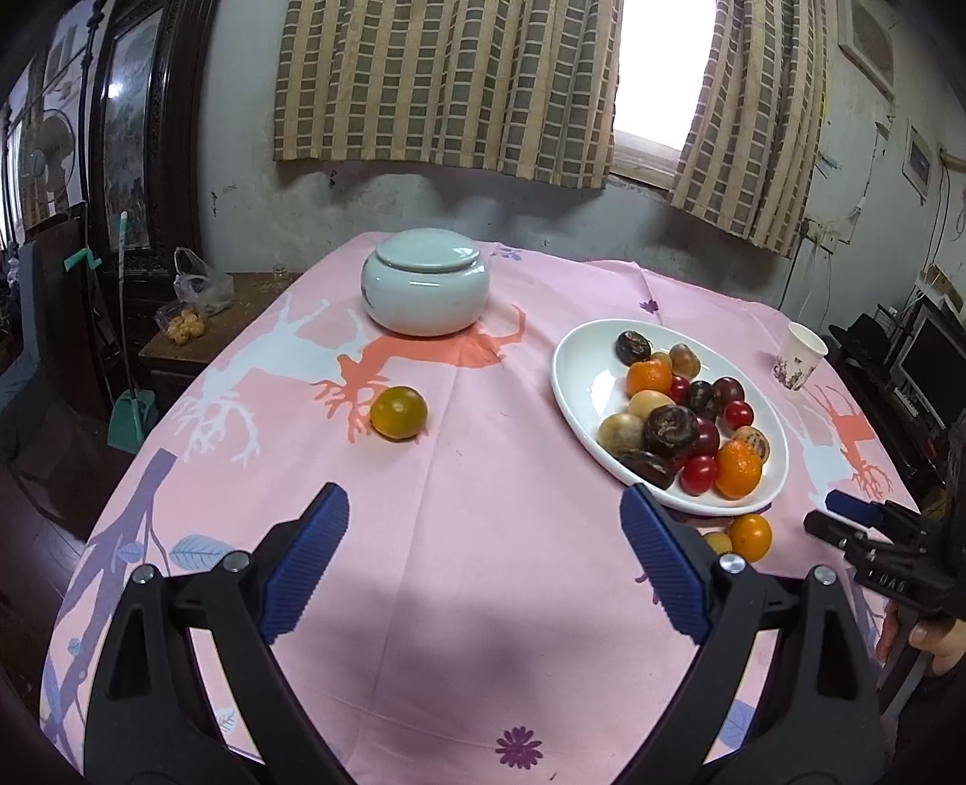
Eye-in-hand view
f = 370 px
the white ceramic jar at (424,279) real width: 13.1 cm
the tomato at (699,473)/the white plate at (588,374) farther from lens: The white plate
true distance the white plate at (588,374) to the paper cup at (796,350): 31.2 cm
the paper cup at (796,350) camera range: 35.8 cm
